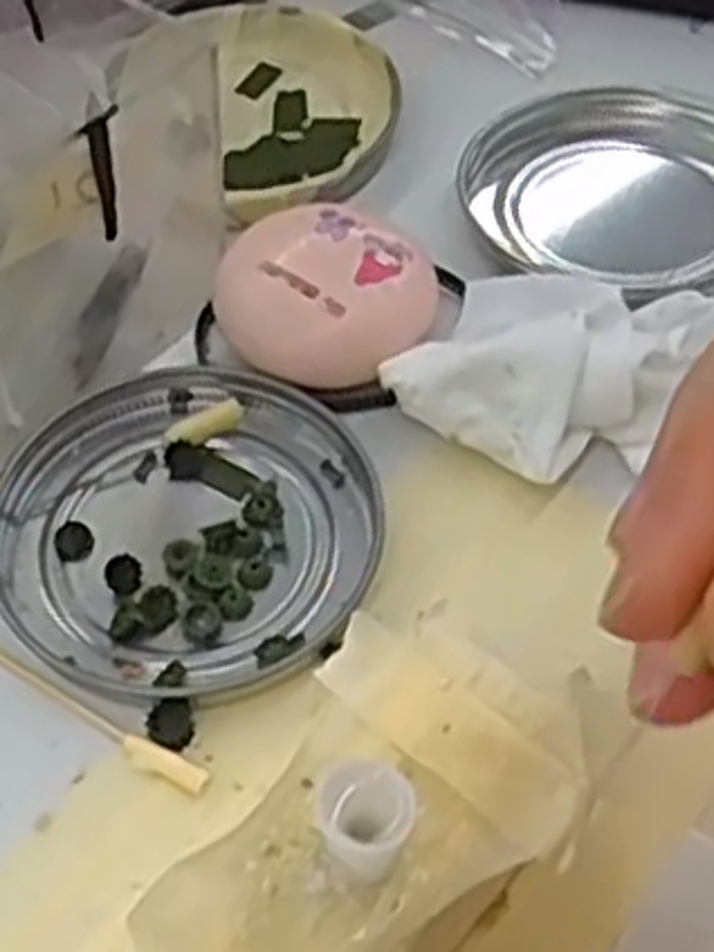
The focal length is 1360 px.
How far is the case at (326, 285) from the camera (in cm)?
30.6
